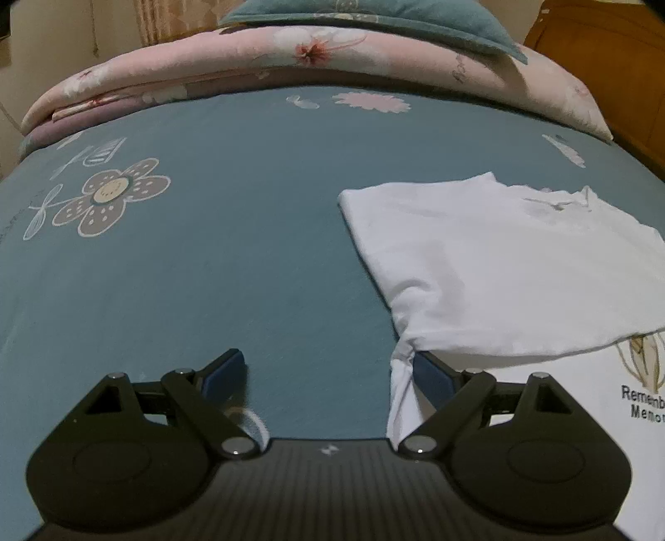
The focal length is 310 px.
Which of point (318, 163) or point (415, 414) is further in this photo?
point (318, 163)

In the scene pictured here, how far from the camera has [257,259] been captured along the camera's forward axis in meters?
0.218

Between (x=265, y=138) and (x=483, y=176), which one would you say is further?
(x=265, y=138)

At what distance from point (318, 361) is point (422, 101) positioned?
60.8cm

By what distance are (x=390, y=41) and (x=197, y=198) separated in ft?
1.862

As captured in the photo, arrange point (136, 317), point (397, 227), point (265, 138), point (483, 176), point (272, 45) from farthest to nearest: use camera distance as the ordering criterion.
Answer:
point (272, 45), point (265, 138), point (483, 176), point (397, 227), point (136, 317)

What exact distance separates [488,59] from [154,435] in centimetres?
84.9

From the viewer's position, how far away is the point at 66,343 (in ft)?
0.528

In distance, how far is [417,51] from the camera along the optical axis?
0.522m

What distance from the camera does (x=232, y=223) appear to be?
249 mm

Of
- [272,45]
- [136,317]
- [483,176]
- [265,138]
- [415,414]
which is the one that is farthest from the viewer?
[272,45]

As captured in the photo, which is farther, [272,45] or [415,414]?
[272,45]

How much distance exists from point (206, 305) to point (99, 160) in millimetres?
425

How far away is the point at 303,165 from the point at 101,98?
2.470 ft

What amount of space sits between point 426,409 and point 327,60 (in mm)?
678

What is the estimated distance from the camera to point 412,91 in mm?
607

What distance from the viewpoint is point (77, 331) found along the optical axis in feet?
0.554

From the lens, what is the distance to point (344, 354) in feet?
0.543

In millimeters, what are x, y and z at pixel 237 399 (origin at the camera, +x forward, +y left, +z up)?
(146, 47, -61)

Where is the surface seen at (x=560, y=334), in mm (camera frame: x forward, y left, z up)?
(170, -162, -37)

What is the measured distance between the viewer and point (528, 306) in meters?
0.187

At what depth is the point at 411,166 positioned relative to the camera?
32.5 centimetres

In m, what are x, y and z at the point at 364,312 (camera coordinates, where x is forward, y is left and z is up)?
(0.185, -0.021, -0.019)
